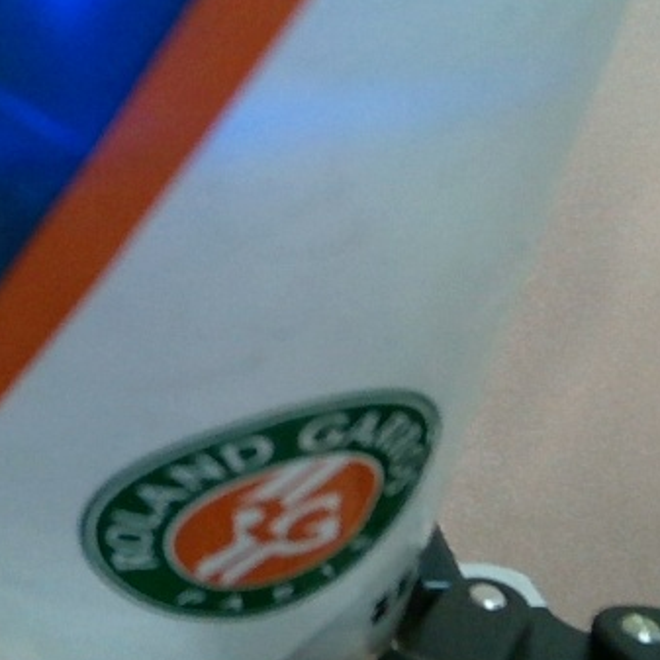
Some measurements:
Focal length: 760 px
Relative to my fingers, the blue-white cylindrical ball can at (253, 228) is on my right.
